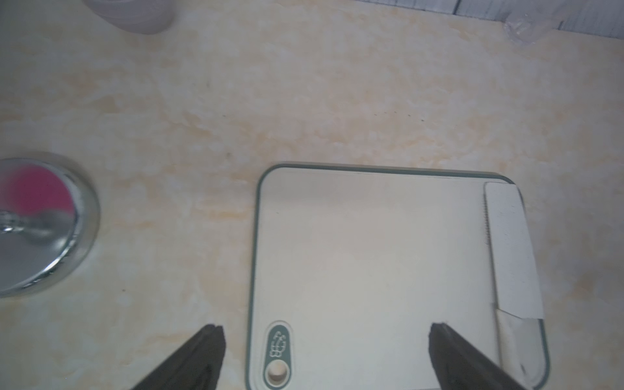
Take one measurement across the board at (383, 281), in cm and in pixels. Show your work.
Physical size ~ 33.2 cm
Edges: (253, 276), (495, 286)
Size in the image = sqrt((495 - 253)**2 + (286 - 276)**2) = 242 px
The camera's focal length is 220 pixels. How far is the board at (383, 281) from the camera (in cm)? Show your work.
Depth = focal length * physical size / size in the image = 220 * 33.2 / 242 = 30.2 cm
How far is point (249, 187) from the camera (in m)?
0.291
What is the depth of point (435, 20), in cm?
39.7
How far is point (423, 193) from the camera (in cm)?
32.0
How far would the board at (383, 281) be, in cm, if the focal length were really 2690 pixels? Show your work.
Depth = focal length * physical size / size in the image = 2690 * 33.2 / 242 = 369.0 cm
